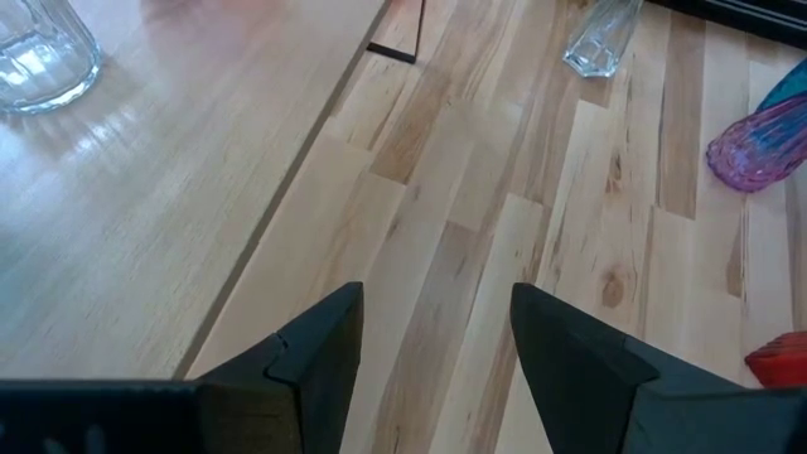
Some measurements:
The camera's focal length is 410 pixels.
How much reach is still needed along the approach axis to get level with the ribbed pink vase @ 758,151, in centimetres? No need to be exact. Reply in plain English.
The fingertips would draw even with the ribbed pink vase @ 758,151 after a forward move of 29 cm.

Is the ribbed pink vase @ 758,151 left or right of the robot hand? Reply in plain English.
With the gripper as reference, the ribbed pink vase @ 758,151 sits to the right.

